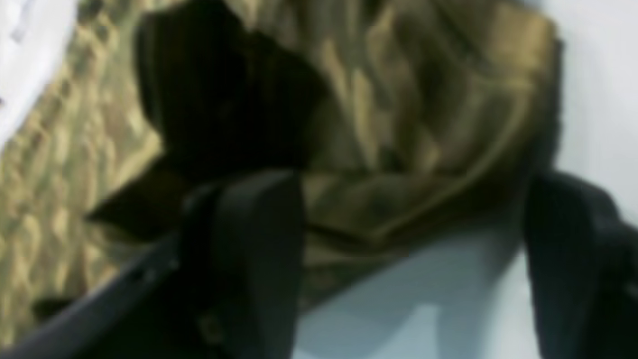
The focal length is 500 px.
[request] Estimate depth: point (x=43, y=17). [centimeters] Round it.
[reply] 69
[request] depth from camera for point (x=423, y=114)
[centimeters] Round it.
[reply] 15
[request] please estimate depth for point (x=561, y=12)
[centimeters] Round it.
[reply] 13
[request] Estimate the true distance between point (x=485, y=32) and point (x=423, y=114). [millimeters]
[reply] 29
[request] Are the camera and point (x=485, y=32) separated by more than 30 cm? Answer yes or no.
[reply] No.
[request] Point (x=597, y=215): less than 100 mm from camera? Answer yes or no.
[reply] Yes.
